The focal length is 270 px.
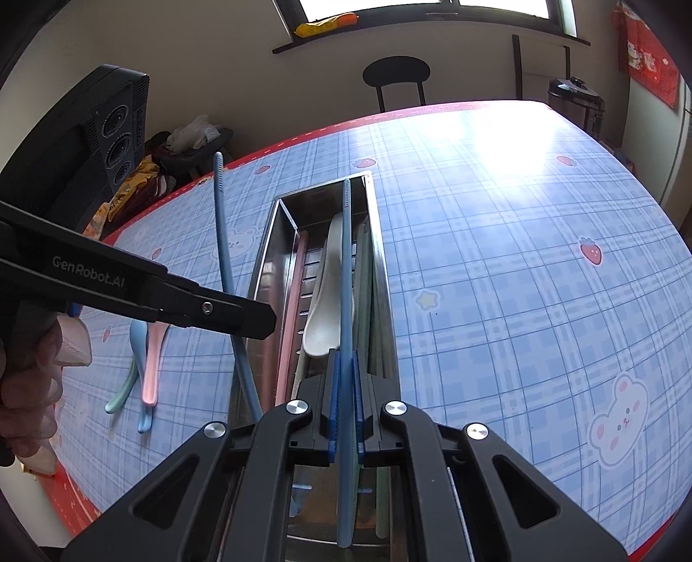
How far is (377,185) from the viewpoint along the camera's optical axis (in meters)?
0.27

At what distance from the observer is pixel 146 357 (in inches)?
8.50

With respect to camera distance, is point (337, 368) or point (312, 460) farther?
point (337, 368)

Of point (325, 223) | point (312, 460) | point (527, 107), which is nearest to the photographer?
point (312, 460)

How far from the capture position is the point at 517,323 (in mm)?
150

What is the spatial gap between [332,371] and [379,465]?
43 mm

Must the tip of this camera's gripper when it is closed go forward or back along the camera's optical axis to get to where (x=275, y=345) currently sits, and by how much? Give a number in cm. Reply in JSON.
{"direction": "forward", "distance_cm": 5.5}

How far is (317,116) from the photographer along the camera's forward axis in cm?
98.5

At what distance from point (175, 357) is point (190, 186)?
0.42 metres

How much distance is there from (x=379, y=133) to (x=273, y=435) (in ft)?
1.32

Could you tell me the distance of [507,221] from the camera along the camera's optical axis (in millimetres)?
197

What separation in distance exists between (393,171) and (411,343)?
0.20 meters

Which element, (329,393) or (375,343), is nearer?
(329,393)

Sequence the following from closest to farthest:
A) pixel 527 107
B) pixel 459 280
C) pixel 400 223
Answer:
pixel 459 280
pixel 400 223
pixel 527 107

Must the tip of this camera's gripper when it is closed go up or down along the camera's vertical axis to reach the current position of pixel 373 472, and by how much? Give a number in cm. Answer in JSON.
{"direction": "down", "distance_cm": 7.0}

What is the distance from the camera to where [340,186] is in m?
0.23

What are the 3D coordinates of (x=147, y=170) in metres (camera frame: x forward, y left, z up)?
(0.730, 0.747, 0.442)

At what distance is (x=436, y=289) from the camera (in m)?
0.18

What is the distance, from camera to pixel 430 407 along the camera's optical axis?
0.14 meters

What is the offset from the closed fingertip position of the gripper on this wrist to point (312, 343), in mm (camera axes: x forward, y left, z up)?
(39, 22, 1)

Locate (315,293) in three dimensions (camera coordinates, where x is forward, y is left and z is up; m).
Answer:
(0.205, 0.022, -0.005)

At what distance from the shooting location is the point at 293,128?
3.352ft

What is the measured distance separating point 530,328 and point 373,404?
12.9 centimetres

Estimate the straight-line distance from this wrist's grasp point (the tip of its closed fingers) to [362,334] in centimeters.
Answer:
2.8

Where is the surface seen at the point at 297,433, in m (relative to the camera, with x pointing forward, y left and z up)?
(0.072, 0.014, -0.045)

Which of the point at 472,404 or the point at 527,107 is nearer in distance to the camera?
the point at 472,404

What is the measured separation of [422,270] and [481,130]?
0.27 meters
